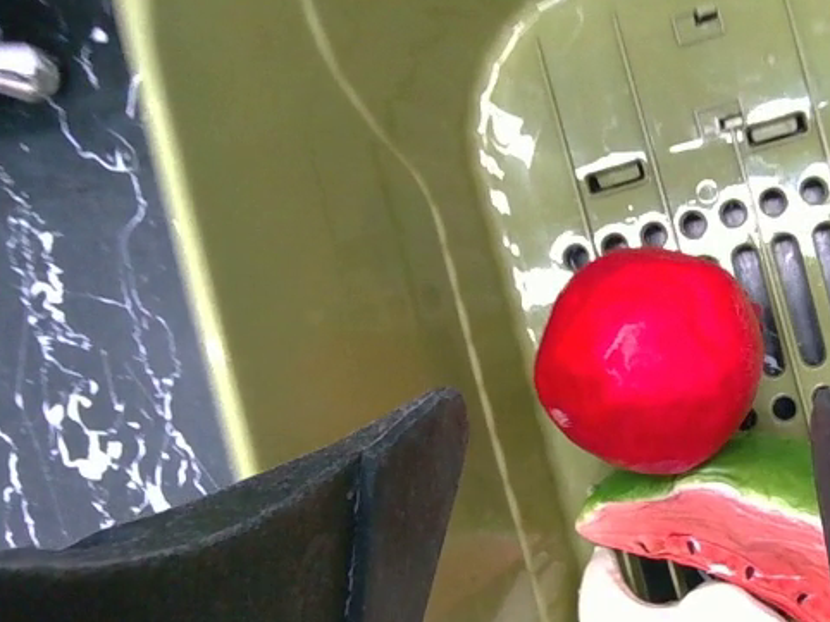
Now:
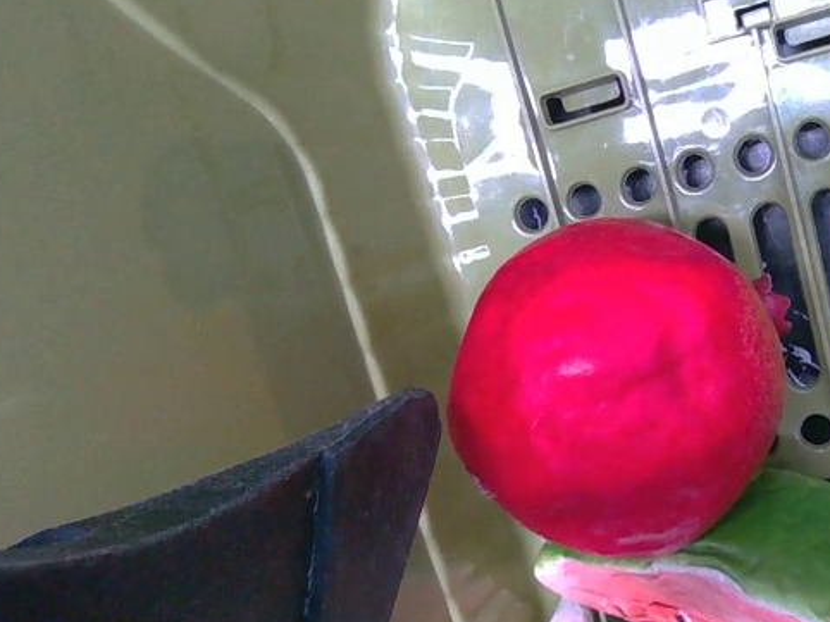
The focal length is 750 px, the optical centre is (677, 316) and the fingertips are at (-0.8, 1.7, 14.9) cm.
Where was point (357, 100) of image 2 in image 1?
[459, 176]
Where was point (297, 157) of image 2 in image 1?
[431, 208]
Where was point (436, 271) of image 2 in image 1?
[505, 296]
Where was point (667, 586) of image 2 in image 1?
[684, 509]
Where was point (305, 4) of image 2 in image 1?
[436, 111]
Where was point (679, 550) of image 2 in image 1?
[695, 469]
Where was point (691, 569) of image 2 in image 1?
[703, 485]
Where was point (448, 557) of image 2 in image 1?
[522, 502]
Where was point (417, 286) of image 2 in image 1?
[494, 305]
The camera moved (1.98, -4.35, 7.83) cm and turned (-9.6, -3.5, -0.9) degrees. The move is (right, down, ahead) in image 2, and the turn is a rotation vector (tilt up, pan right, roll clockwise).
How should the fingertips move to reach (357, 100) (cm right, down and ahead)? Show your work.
Match in image 1: (459, 176)
Lens distortion: small
With the camera's turn undone = (459, 176) rotated by (9.6, 3.5, 0.9) degrees = (502, 41)
Parallax in x = 502 − 357 = 145 px
Pixels from centre = 502 − 677 = -175 px
Depth = (focal length × move right − pixels from centre × move ahead) ÷ parallax = (750 × 1.98 − (-175) × 7.83) ÷ 145 = (1485 − (-1370.25)) ÷ 145 = 2855.25 ÷ 145 = 19.7 cm
Right of the camera = (x − centre x) × depth ÷ focal length = (357 − 677) × 19.7 ÷ 750 = -8.4 cm
Down from the camera = (y − centre y) × depth ÷ focal length = (100 − 316) × 19.7 ÷ 750 = -5.7 cm
From the fingertips = (right, down, depth) − fingertips = (-8.4, -5.7, 19.7) − (-0.8, 1.7, 14.9) = (-7.6, -7.4, 4.8) cm
Between the fingers? no
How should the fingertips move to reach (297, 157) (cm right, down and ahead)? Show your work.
Match in image 1: (431, 208)
Lens distortion: small
With the camera's turn undone = (431, 208) rotated by (9.6, 3.5, 0.9) degrees = (475, 75)
Parallax in x = 475 − 297 = 178 px
Pixels from centre = 475 − 677 = -202 px
Depth = (focal length × move right − pixels from centre × move ahead) ÷ parallax = (750 × 1.98 − (-202) × 7.83) ÷ 178 = (1485 − (-1581.66)) ÷ 178 = 3066.66 ÷ 178 = 17.2 cm
Right of the camera = (x − centre x) × depth ÷ focal length = (297 − 677) × 17.2 ÷ 750 = -8.7 cm
Down from the camera = (y − centre y) × depth ÷ focal length = (157 − 316) × 17.2 ÷ 750 = -3.6 cm
From the fingertips = (right, down, depth) − fingertips = (-8.7, -3.6, 17.2) − (-0.8, 1.7, 14.9) = (-7.9, -5.3, 2.3) cm
Between the fingers? no
